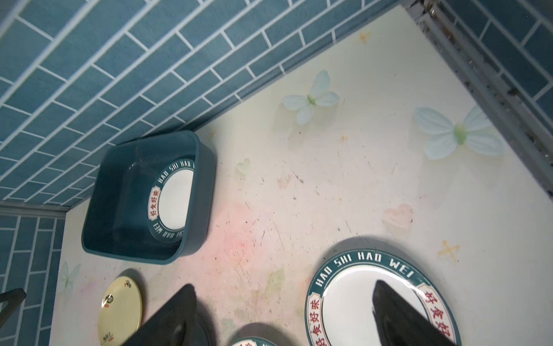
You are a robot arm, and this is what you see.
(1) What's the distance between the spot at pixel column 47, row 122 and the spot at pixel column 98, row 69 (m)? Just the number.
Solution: 0.189
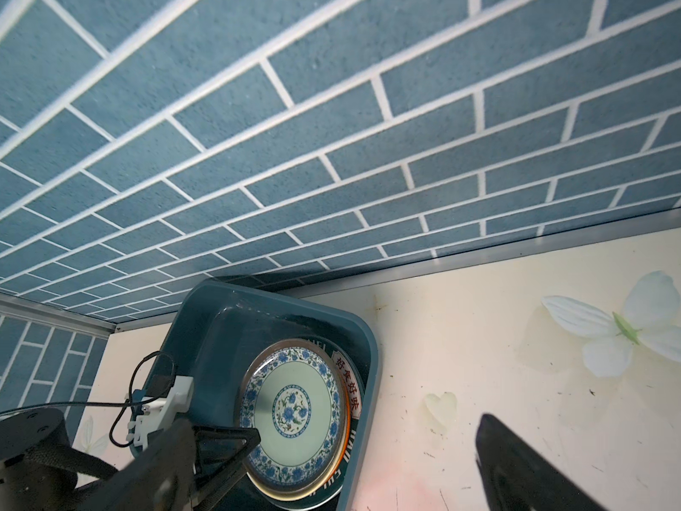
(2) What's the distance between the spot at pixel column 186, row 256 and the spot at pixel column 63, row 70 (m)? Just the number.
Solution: 0.248
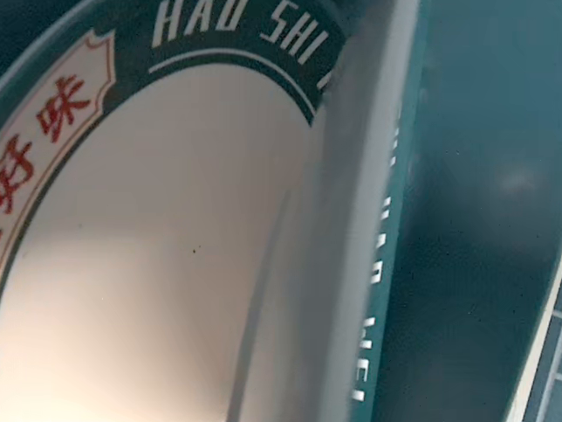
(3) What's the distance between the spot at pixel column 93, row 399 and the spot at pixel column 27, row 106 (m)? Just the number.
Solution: 0.072
